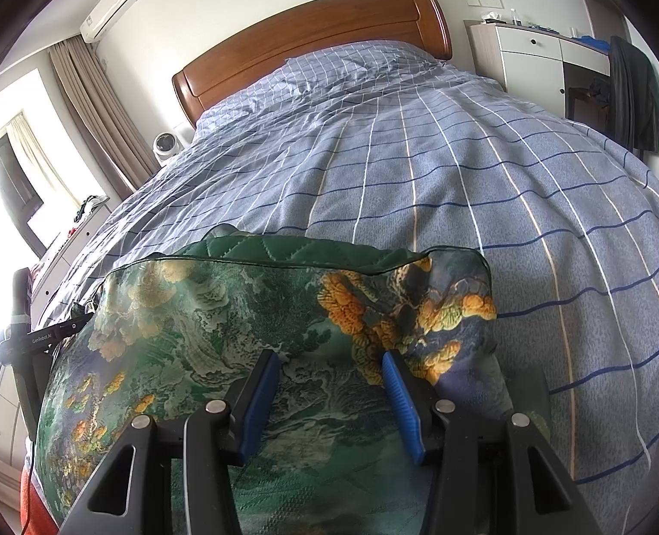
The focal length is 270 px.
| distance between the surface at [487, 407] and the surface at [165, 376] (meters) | 0.15 |
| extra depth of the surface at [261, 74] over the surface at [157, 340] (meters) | 1.20 |
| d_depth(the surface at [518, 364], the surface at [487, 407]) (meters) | 0.03 |
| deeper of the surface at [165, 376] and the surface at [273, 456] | surface at [165, 376] |
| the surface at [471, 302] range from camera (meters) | 0.09 |
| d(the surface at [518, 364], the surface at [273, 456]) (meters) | 0.12 |
